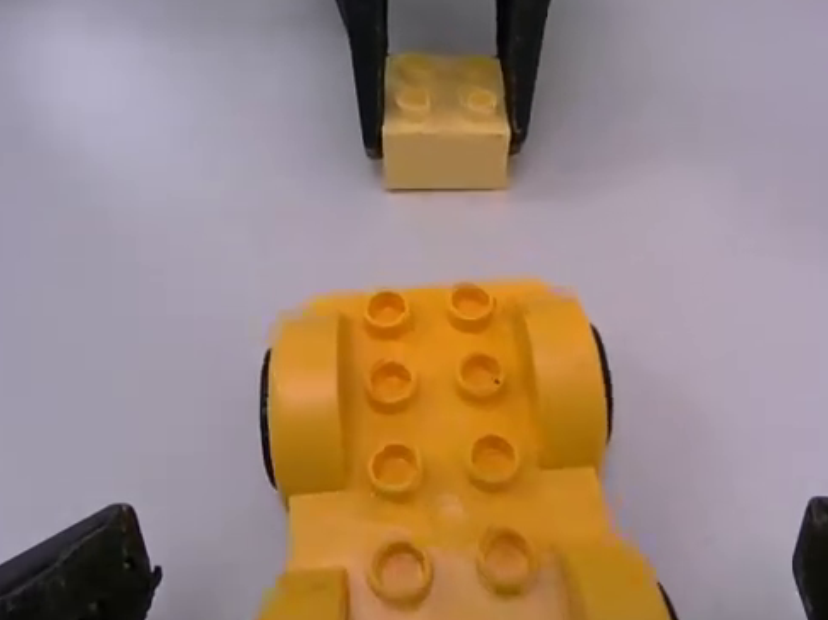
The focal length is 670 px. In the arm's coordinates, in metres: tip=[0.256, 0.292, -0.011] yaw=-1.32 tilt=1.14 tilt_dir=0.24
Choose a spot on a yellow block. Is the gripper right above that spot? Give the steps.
Yellow block: pixel (444, 114)
Going straight down, the gripper lands at: (471, 557)
Gap right in the image ≈ -0.006 m
Gap up in the image ≈ 0.112 m
Image right, in the arm's axes = (cos(yaw), sin(yaw)) = (cos(-1.32), sin(-1.32)) = (0.248, -0.969)
Image up, in the arm's axes = (-sin(yaw), cos(yaw)) = (0.969, 0.248)
Move = gap right · image right + gap up · image up = -0.006 · (0.248, -0.969) + 0.112 · (0.969, 0.248) = (0.107, 0.034) m
Target = tip + move = (0.256, 0.292) + (0.107, 0.034) = (0.363, 0.326) m
Distance to move = √(0.107² + 0.034²) = 0.112 m
Lined up (within 0.02 m)? 0.112 ≥ 0.02, so no
